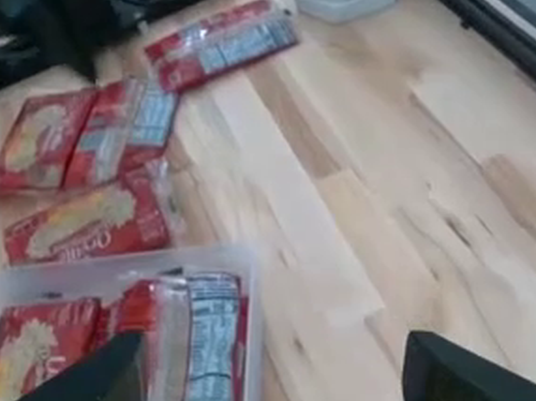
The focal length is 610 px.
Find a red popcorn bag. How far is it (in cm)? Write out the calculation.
Pixel: (242, 34)
Edges: (154, 71), (287, 15)
Span in pixels = √((287 - 154)² + (71 - 15)²) = 144 px
Physical span ≈ 17.2 cm
Depth = focal length · physical span / span in pixels = 610 · 17.2 / 144 = 72.9 cm
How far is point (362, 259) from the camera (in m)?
0.493
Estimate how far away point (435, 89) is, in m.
0.591
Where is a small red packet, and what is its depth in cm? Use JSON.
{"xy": [126, 132], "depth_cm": 66.0}
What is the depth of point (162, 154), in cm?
63.7
